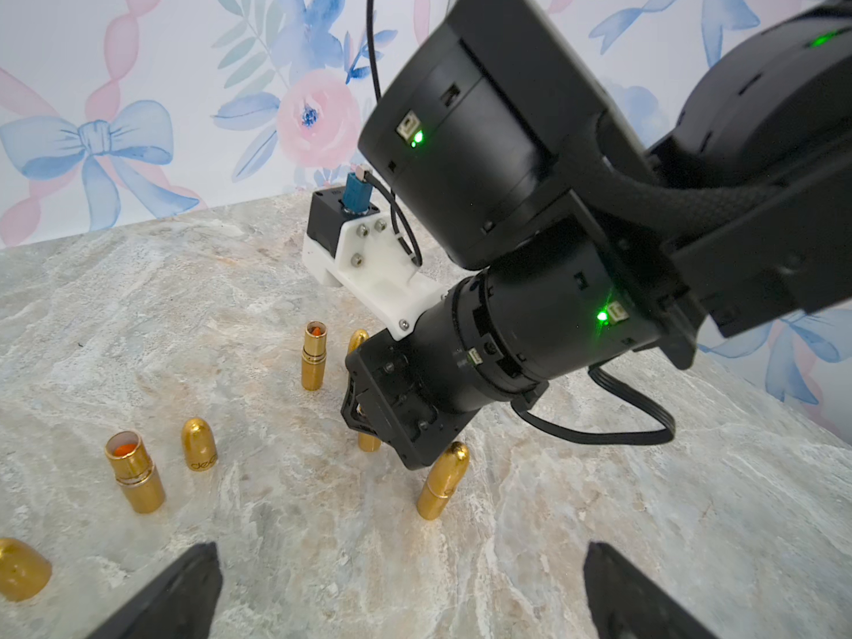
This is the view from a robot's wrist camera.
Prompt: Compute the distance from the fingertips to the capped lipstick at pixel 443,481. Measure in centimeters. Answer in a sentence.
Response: The separation between the fingertips and the capped lipstick at pixel 443,481 measures 15.5 centimetres.

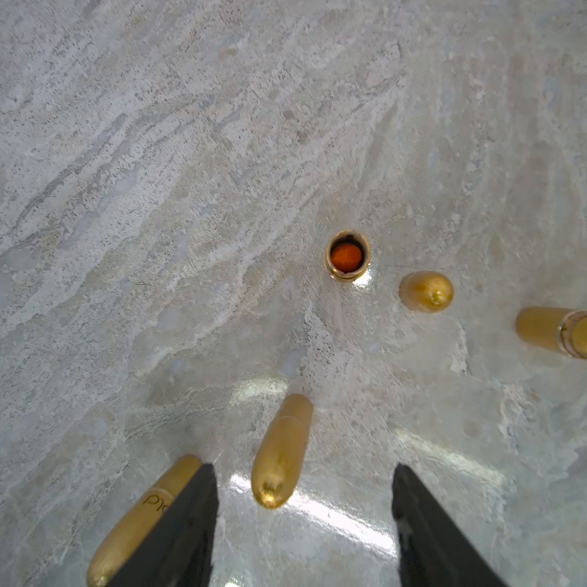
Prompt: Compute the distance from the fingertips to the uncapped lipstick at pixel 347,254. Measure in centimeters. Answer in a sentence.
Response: The separation between the fingertips and the uncapped lipstick at pixel 347,254 measures 7.2 centimetres.

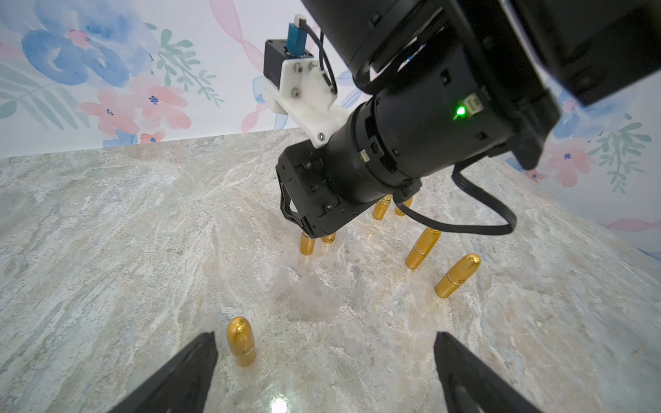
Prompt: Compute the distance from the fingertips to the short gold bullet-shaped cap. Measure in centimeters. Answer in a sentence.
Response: The separation between the fingertips and the short gold bullet-shaped cap measures 10.4 centimetres.

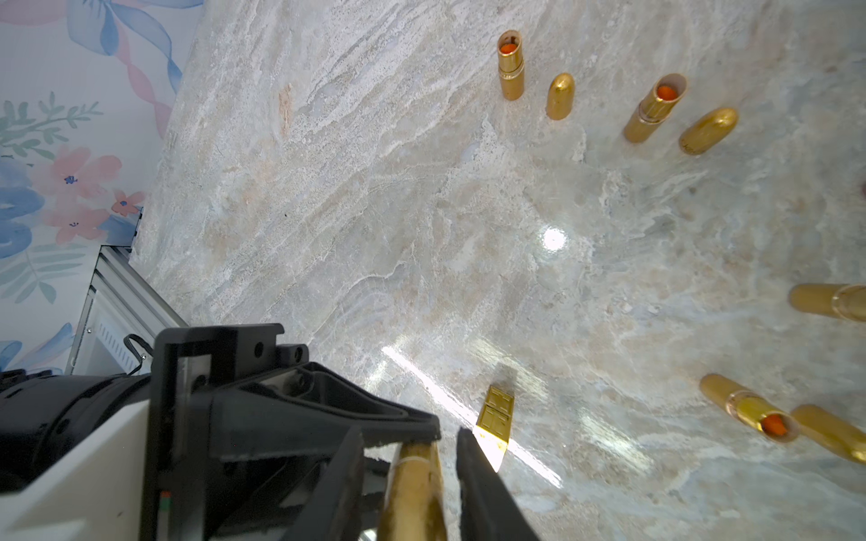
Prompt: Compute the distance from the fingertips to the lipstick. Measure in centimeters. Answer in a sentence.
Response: The separation between the fingertips and the lipstick measures 1.9 centimetres.

